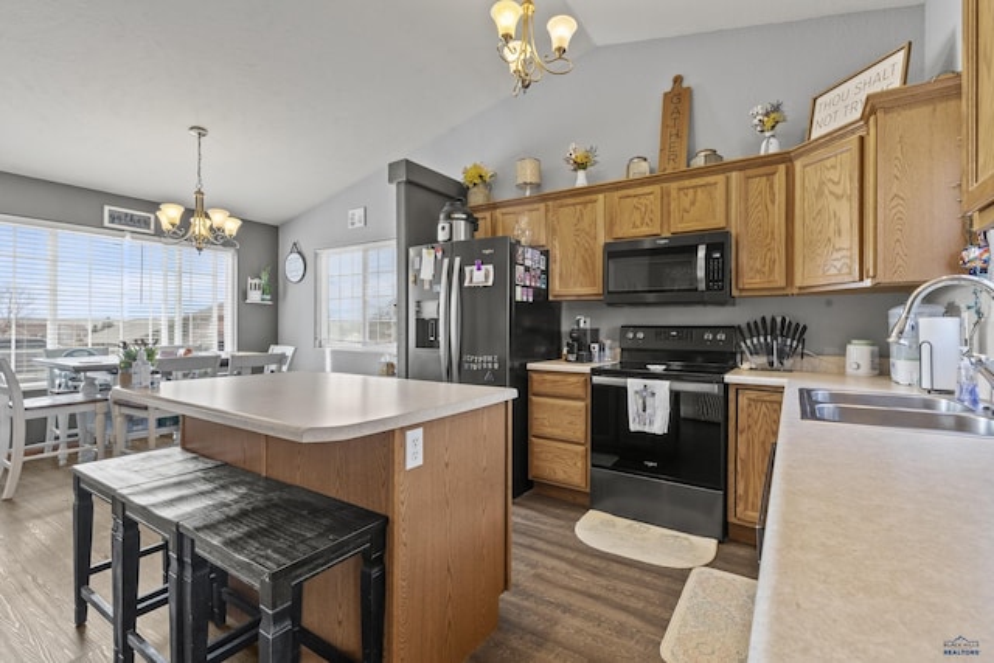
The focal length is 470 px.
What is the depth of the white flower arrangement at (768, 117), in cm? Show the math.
Opposite edges: (751, 122), (785, 113)
Real size ≈ 22.1 cm
Size in pixels = √((785 − 751)² + (122 − 113)²) = 35 px
Depth = focal length × real size ÷ size in pixels = 470 × 22.1 ÷ 35 = 296.8 cm
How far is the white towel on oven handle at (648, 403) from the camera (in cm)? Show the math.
Opposite edges: (649, 379), (649, 433)
Real size ≈ 32.6 cm
Size in pixels = 433 − 379 = 54 px
Depth = focal length × real size ÷ size in pixels = 470 × 32.6 ÷ 54 = 283.7 cm
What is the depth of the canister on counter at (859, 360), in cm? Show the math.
Opposite edges: (862, 339), (862, 376)
Real size ≈ 21.0 cm
Size in pixels = 376 − 339 = 37 px
Depth = focal length × real size ÷ size in pixels = 470 × 21.0 ÷ 37 = 266.8 cm
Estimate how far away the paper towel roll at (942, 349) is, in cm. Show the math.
Opposite edges: (939, 316), (939, 392)
Real size ≈ 32.1 cm
Size in pixels = 392 − 316 = 76 px
Depth = focal length × real size ÷ size in pixels = 470 × 32.1 ÷ 76 = 198.5 cm
